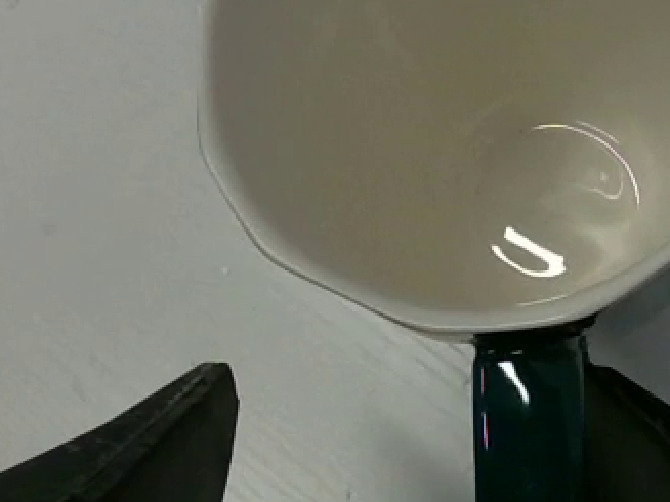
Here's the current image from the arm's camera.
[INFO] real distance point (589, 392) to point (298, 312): 11.0 cm
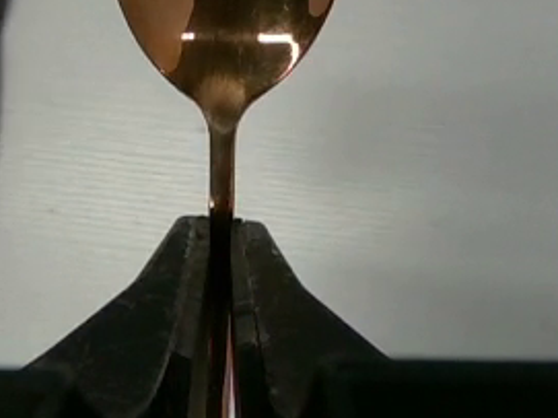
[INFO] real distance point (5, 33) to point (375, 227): 17.3 cm
